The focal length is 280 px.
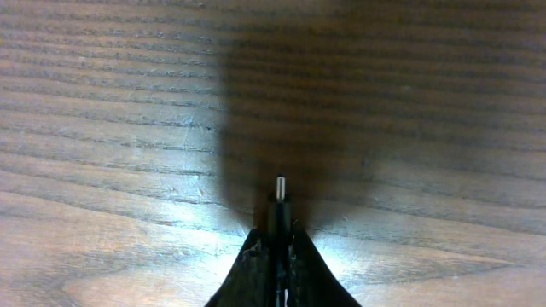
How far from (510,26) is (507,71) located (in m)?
0.011

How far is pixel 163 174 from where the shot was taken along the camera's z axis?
90 mm

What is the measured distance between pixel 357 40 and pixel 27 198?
12.3 centimetres

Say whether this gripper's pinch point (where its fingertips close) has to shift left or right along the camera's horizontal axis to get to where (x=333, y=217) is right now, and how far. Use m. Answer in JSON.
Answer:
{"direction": "right", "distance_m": 0.021}

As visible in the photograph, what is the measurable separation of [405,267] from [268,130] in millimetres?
67

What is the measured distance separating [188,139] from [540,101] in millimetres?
97

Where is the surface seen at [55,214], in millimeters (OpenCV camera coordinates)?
(-79, 23, 101)

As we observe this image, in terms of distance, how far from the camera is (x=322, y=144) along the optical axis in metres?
0.082

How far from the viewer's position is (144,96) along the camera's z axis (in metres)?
0.081

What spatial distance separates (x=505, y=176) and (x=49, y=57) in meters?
0.137

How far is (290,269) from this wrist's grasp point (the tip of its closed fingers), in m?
0.025

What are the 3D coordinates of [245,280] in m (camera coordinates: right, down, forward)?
(-0.006, 0.031, 0.066)

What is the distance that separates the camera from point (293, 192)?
0.088 m

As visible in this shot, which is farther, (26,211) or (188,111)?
(26,211)

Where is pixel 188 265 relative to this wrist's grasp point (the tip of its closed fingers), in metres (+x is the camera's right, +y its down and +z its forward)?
(-0.031, 0.008, 0.009)

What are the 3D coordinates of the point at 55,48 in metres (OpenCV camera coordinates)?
(-0.062, -0.030, 0.078)

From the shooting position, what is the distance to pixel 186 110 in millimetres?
81

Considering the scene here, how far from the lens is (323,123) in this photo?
0.260ft

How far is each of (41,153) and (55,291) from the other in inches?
2.59

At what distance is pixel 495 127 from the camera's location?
0.246 feet

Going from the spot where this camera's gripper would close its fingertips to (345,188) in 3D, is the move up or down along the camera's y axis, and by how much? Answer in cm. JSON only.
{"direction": "up", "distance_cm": 2.4}

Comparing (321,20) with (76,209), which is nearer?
(321,20)

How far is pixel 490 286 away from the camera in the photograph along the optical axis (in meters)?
0.094

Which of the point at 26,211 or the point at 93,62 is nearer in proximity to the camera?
the point at 93,62

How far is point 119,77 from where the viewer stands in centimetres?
8.0
